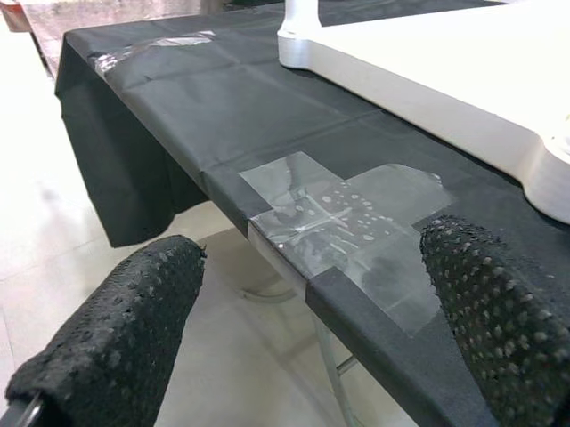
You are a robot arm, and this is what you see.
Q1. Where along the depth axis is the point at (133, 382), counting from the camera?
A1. 2.5 inches

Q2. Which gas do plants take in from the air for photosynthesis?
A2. Carbon dioxide

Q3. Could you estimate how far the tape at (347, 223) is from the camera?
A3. 8.1 inches

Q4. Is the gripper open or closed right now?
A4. It's open

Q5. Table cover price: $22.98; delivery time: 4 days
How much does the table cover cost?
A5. $22.98

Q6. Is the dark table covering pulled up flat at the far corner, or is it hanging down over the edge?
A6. Hanging down over the edge

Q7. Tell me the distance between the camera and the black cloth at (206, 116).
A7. 11.2 inches

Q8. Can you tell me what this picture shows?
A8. Two black, textured gripper fingers are held near the edge of a table with a black covering, which has clear tape stuck on it and a white object resting on top, above a pale floor.

